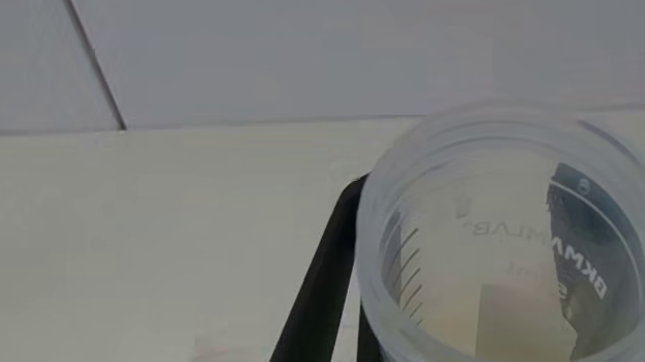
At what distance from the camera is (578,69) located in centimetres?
33.7

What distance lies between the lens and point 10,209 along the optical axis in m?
0.353

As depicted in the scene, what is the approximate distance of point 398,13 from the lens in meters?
0.322

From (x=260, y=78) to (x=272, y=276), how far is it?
10.8cm

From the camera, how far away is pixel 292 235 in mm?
319

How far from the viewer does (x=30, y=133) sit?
391 millimetres

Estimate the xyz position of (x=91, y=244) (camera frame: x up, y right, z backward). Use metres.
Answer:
(-0.030, -0.106, -0.330)

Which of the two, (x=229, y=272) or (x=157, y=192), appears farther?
(x=157, y=192)

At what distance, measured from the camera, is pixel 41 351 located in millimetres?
291

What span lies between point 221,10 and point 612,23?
189mm

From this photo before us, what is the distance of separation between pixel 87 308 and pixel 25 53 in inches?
5.22

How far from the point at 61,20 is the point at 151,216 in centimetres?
10.0

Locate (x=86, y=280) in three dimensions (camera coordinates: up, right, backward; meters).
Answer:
(-0.045, -0.104, -0.314)

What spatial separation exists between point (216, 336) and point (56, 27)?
167 mm

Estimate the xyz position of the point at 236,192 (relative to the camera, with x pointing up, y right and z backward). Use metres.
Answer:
(-0.006, -0.041, -0.344)

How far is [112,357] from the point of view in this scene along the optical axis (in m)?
0.284

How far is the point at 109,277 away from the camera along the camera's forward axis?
12.35 inches

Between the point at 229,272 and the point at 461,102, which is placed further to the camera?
the point at 461,102

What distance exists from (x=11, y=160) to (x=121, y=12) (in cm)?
10.8

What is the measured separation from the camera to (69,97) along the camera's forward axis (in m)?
0.367
